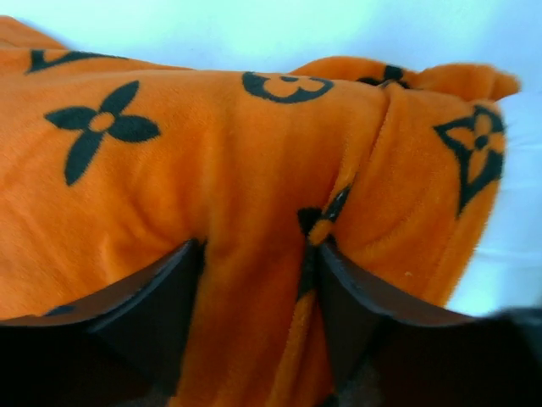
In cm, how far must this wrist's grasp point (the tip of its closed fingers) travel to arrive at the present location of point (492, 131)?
12.4

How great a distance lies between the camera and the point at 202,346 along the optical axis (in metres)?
0.13

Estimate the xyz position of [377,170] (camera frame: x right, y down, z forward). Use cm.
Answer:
(4.8, -1.7, 14.8)

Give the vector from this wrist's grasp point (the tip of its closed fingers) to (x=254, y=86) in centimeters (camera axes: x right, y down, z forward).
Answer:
(-0.2, -7.2, 0.0)

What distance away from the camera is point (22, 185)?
13.6 cm

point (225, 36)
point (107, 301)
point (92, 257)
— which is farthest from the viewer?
point (225, 36)

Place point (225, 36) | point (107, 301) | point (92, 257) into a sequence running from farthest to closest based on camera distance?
point (225, 36) > point (92, 257) > point (107, 301)

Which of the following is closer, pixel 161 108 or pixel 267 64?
pixel 161 108

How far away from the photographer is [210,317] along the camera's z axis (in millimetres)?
134

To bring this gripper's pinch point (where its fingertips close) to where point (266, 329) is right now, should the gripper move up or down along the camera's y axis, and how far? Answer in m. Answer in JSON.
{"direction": "down", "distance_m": 0.032}

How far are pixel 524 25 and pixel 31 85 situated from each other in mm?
408

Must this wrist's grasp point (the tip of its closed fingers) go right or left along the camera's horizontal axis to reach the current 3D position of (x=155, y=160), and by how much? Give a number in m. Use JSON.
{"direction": "left", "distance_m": 0.042}

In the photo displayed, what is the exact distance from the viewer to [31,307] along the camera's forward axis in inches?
5.13

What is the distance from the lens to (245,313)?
136 millimetres

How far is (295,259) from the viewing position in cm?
13.9

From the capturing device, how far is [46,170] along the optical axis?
137mm

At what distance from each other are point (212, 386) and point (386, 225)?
0.10 metres

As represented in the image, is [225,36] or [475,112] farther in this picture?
[225,36]

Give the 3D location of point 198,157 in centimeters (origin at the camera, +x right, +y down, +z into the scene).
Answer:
(-2.9, -2.0, 13.6)

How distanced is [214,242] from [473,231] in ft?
0.36

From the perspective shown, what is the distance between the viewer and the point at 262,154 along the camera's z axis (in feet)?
0.45

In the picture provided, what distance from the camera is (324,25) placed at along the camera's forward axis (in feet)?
1.05

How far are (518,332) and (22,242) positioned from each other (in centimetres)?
15.9

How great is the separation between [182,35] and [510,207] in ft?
1.02

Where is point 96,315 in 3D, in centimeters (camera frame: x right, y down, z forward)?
(-3.6, 2.2, 6.8)

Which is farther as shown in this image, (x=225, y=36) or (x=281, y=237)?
(x=225, y=36)

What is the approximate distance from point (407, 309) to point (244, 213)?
0.257 feet
